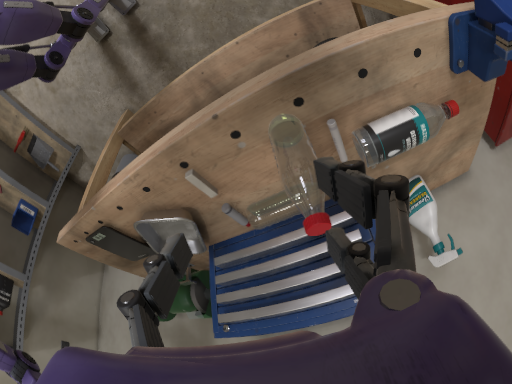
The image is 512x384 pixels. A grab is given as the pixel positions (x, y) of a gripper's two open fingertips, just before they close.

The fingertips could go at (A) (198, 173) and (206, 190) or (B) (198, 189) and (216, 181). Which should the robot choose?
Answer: B

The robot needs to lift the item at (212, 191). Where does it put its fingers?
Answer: [[192, 187], [213, 176]]

